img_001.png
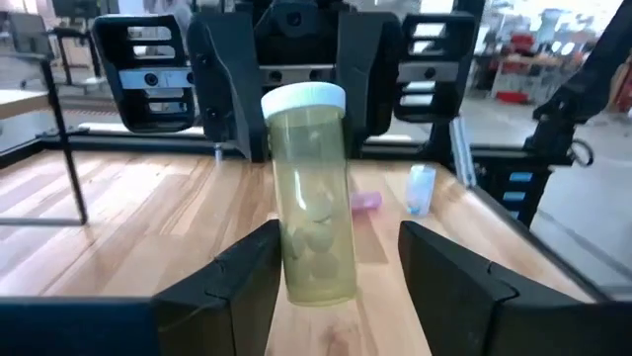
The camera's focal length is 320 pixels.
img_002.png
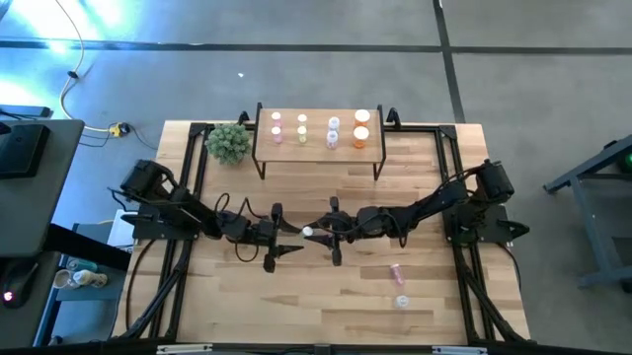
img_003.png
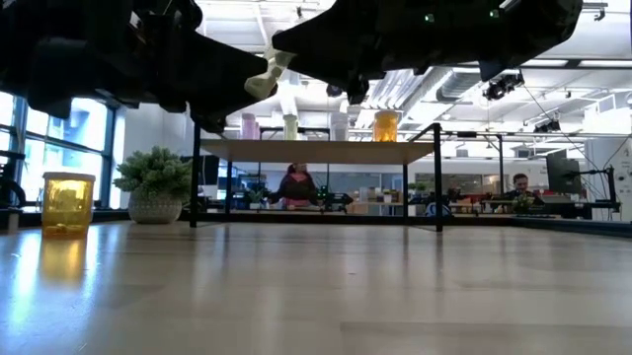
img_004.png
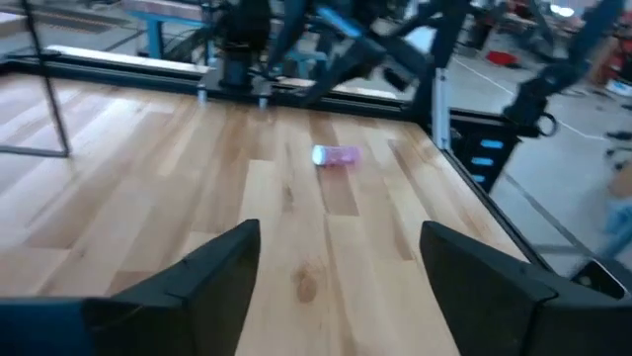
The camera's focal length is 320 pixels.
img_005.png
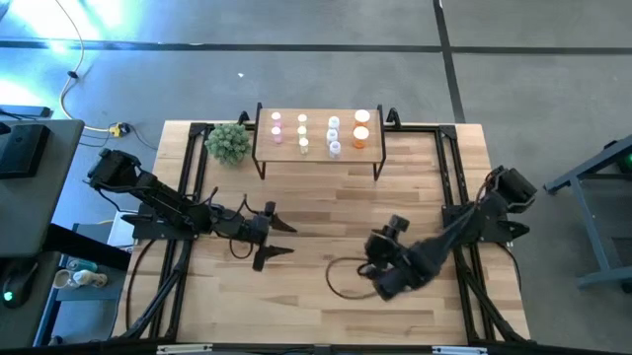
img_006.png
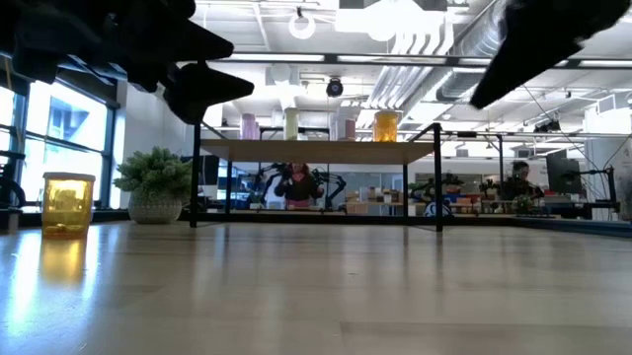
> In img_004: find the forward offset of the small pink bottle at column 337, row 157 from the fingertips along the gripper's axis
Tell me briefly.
About 0.33m.
